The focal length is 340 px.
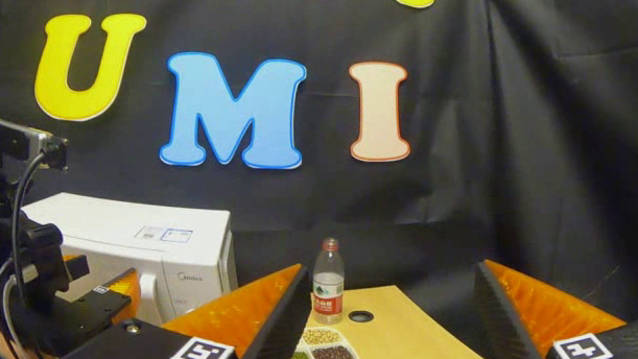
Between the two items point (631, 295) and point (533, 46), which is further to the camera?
point (533, 46)

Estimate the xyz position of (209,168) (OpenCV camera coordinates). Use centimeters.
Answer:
(-26.4, -2.2, 77.4)

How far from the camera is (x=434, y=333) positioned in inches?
22.74

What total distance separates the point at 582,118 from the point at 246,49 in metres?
0.878

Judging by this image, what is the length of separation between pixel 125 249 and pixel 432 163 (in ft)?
2.583

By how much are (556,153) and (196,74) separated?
95.6 centimetres

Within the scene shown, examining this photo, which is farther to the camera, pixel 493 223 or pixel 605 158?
pixel 493 223

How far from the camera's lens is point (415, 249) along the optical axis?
0.883 m

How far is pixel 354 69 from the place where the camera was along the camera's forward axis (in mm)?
837

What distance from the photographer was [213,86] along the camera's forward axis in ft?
2.501

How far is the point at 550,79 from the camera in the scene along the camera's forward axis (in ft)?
2.304

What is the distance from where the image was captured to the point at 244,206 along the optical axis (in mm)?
797

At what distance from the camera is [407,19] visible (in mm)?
871

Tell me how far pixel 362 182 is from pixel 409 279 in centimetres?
34.2

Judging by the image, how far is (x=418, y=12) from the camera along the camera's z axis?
0.876 m

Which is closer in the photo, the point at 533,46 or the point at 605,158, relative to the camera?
the point at 605,158

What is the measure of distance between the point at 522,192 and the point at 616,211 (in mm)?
271

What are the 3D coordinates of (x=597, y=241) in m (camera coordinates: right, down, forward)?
(0.668, 0.214, 0.608)

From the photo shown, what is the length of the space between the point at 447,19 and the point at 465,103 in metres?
0.325

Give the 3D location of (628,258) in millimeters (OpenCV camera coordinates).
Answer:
(705, 262, 527)

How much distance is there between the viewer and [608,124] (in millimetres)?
553
